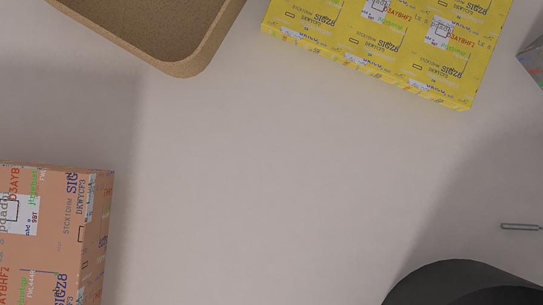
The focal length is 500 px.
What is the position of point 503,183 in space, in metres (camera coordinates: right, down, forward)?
(0.218, 0.029, 0.471)

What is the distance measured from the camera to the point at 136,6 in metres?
0.460

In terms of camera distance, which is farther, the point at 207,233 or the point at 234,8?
the point at 207,233

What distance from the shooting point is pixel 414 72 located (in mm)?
442

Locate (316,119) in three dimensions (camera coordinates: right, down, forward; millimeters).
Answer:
(41, -31, 467)

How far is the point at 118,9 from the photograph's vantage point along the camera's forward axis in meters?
0.460

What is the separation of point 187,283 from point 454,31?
330mm

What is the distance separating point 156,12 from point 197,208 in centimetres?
18.4

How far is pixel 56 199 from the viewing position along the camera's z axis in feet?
1.292

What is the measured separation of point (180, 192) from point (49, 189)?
4.49 inches

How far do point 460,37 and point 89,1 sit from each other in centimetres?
33.5

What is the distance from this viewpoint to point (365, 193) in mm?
468

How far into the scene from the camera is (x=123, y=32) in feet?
1.509

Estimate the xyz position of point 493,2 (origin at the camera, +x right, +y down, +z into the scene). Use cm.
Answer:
(19.6, -13.3, 44.4)

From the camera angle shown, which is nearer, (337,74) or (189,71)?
(189,71)

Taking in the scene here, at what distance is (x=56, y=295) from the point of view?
39.3 cm

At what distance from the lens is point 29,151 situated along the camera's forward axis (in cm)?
46.0

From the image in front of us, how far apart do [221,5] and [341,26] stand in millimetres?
112

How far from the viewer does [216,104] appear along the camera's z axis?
465 millimetres

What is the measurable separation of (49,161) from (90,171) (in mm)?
67

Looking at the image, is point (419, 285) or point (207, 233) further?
point (207, 233)
